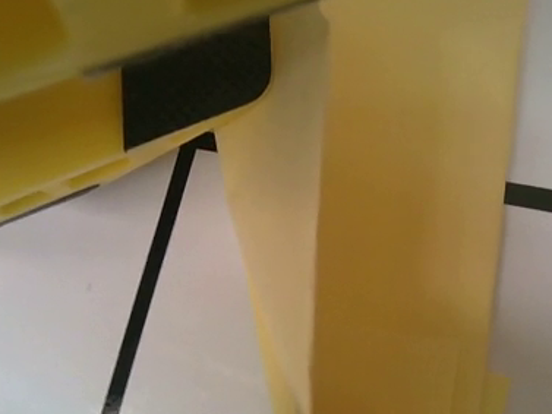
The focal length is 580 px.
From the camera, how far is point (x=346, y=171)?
Point (x=346, y=171) sits about 10.7 cm away.

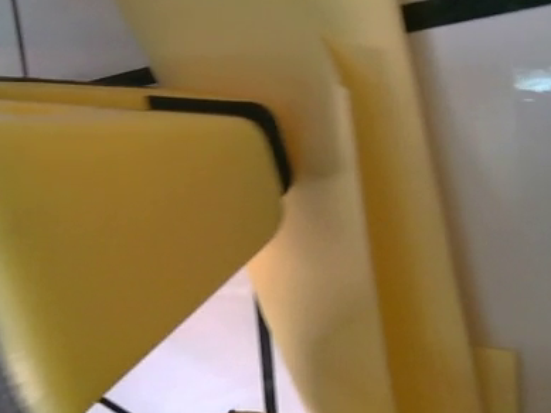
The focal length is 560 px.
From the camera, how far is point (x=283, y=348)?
Point (x=283, y=348) sits about 11.3 cm away.

